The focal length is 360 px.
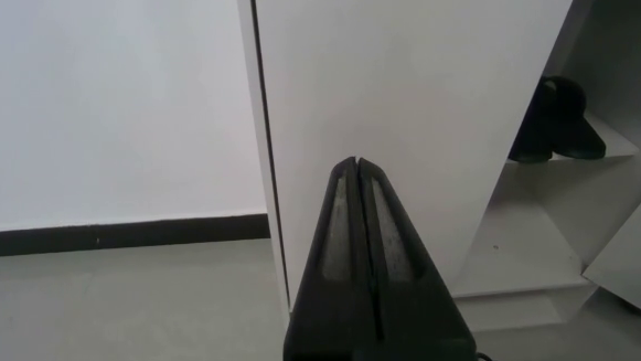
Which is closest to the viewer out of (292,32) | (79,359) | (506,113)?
(292,32)

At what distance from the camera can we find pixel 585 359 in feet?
2.004

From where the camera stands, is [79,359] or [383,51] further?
[79,359]

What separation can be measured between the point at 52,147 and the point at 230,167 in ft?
0.962

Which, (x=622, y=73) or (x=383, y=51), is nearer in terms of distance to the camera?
(x=383, y=51)

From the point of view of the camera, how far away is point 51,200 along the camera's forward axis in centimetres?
69.2

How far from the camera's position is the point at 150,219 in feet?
2.421

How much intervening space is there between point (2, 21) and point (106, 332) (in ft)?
1.673

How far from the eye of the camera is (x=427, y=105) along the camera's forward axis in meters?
0.310

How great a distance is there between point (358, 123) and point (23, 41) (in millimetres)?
509

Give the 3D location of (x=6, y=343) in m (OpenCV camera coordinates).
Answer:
(-0.551, 0.287, 0.641)

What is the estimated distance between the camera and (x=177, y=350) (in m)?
0.623

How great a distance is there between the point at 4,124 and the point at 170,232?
1.061ft

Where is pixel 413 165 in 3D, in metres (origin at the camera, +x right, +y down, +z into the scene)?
(0.090, -0.015, 0.351)

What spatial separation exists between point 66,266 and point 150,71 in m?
0.475

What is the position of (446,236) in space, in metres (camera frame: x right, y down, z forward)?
(0.151, 0.068, 0.433)

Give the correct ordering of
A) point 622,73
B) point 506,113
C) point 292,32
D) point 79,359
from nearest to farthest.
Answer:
1. point 292,32
2. point 506,113
3. point 622,73
4. point 79,359

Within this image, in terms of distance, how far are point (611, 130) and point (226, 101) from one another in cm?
57.4

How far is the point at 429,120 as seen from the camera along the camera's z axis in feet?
1.053

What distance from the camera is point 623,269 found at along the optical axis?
1.644 feet

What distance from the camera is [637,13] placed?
47.0 cm

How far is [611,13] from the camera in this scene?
507 mm

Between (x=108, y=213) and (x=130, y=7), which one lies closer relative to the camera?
(x=130, y=7)
